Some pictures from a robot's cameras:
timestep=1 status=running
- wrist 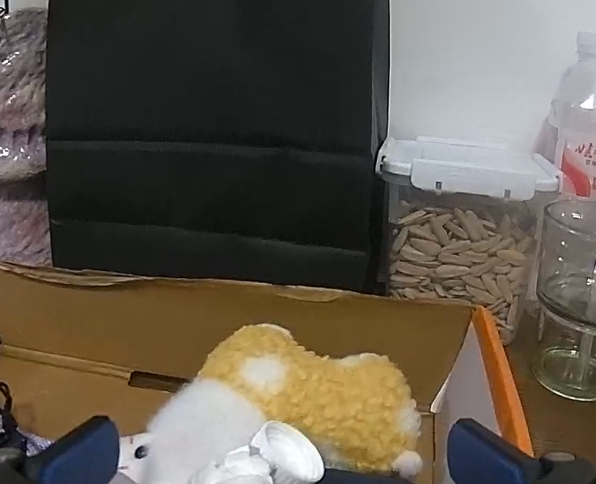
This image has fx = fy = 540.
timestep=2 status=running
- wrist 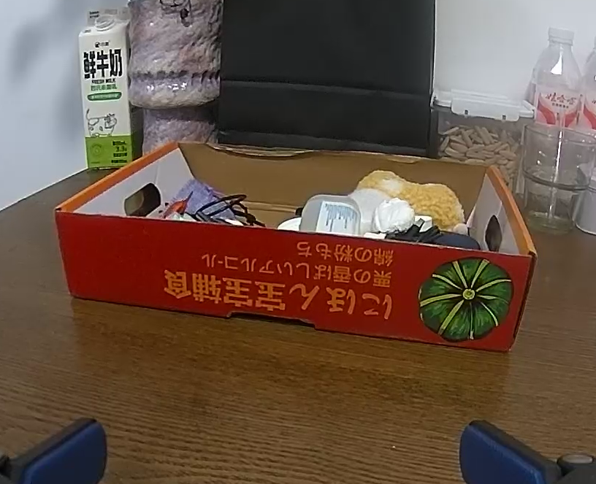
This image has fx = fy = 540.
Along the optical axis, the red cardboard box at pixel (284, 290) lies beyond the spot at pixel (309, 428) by 3.2 inches.
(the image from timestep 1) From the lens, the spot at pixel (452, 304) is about 10.3 inches away.
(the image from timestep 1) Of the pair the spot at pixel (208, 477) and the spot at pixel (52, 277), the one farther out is the spot at pixel (52, 277).
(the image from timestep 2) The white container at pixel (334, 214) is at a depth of 14.7 inches.
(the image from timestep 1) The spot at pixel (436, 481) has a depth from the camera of 8.7 inches.
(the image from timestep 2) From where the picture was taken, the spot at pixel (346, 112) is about 24.6 inches away.
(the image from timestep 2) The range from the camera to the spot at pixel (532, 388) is 12.0 inches.
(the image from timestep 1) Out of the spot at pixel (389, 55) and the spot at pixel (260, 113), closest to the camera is the spot at pixel (260, 113).
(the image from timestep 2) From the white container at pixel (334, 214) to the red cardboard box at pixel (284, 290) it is 2.5 inches.
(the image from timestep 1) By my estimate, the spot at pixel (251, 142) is 14.0 inches from the camera.
